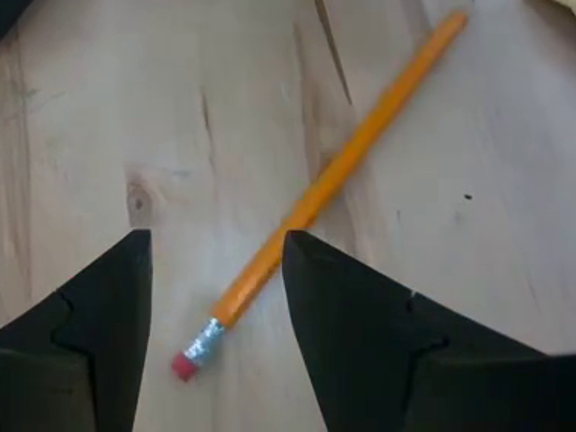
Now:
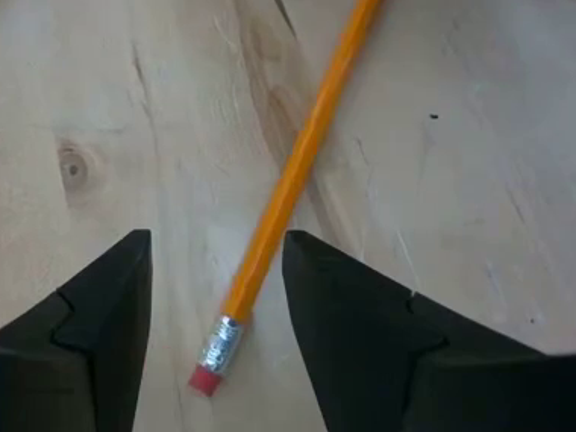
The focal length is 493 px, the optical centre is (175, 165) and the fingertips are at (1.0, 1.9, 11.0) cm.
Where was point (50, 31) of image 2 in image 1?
[127, 73]
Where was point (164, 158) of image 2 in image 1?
[222, 203]
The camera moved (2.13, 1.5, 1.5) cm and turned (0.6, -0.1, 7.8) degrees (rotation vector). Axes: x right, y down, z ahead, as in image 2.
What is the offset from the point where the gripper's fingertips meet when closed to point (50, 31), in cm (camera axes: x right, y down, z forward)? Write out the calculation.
Same point in image 1: (127, 73)
Lens distortion: small
Without the rotation = (127, 73) rotated by (-0.6, 0.1, -7.8) degrees = (116, 86)
Shift in x = 116 - 50 = 66 px
Pixels from centre = 116 - 175 = -59 px
Depth = (focal length * move right - pixels from centre * move ahead) / shift = (493 * 2.13 - (-59) * 1.5) / 66 = (1050.09 - (-88.5)) / 66 = 1138.59 / 66 = 17.3 cm
Right of the camera = (x - centre x) * depth / focal length = (50 - 175) * 17.3 / 493 = -4.4 cm
Down from the camera = (y - centre y) * depth / focal length = (31 - 165) * 17.3 / 493 = -4.7 cm
Offset = (right, down, depth) - fingertips = (-4.4, -4.7, 17.3) - (1.0, 1.9, 11.0) = (-5.4, -6.6, 6.3) cm
Would closing now pinch that exact spot? no
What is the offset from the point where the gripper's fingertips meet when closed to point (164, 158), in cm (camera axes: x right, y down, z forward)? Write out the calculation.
Same point in image 1: (222, 203)
Lens distortion: small
Without the rotation = (222, 203) rotated by (-0.6, 0.1, -7.8) degrees = (228, 201)
Shift in x = 228 - 164 = 64 px
Pixels from centre = 228 - 175 = 53 px
Depth = (focal length * move right - pixels from centre * move ahead) / shift = (493 * 2.13 - 53 * 1.5) / 64 = (1050.09 - 79.5) / 64 = 970.59 / 64 = 15.2 cm
Right of the camera = (x - centre x) * depth / focal length = (164 - 175) * 15.2 / 493 = -0.3 cm
Down from the camera = (y - centre y) * depth / focal length = (158 - 165) * 15.2 / 493 = -0.2 cm
Offset = (right, down, depth) - fingertips = (-0.3, -0.2, 15.2) - (1.0, 1.9, 11.0) = (-1.3, -2.1, 4.2) cm
Would closing now pinch that exact spot? no
